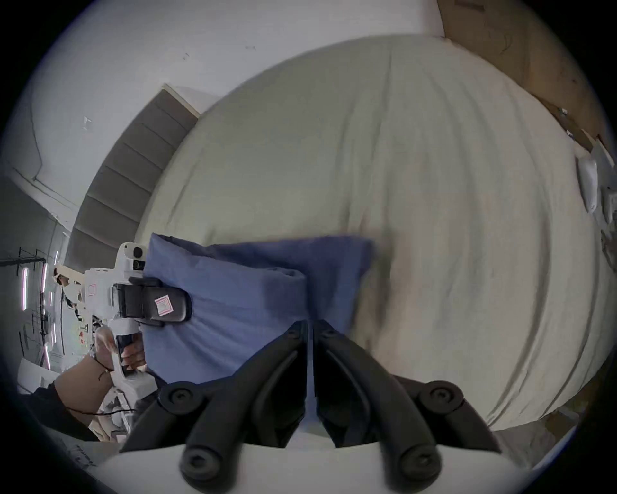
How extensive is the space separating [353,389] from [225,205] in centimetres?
29.5

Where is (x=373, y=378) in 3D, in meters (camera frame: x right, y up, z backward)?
(0.024, -0.049, -0.054)

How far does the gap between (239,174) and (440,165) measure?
29.9 cm

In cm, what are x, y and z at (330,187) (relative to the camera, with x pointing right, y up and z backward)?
(2.4, 6.6, -19.6)

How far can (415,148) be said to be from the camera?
0.544ft

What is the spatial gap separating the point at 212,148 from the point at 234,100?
0.403 meters

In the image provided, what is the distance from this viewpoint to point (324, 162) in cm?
21.2

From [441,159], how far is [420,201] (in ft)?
0.210

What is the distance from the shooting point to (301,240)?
18.5cm

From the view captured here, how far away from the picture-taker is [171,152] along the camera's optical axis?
0.767 m

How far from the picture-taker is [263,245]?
0.200 m

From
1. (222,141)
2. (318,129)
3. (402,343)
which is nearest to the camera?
(402,343)

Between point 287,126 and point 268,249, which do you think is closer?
point 268,249

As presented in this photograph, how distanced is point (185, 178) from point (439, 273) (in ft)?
2.013

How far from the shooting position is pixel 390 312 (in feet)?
0.436

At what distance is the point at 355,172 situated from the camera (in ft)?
0.619

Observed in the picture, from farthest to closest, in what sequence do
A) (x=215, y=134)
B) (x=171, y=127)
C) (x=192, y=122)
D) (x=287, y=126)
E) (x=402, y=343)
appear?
1. (x=192, y=122)
2. (x=171, y=127)
3. (x=215, y=134)
4. (x=287, y=126)
5. (x=402, y=343)

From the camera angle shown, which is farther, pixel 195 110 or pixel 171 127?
pixel 195 110

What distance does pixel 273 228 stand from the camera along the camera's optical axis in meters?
0.212

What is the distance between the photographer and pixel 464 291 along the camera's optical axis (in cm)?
11.1

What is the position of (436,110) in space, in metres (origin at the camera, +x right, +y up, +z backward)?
(0.181, 0.193, -0.167)

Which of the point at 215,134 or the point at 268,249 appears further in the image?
the point at 215,134

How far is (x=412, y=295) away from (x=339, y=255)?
0.072m
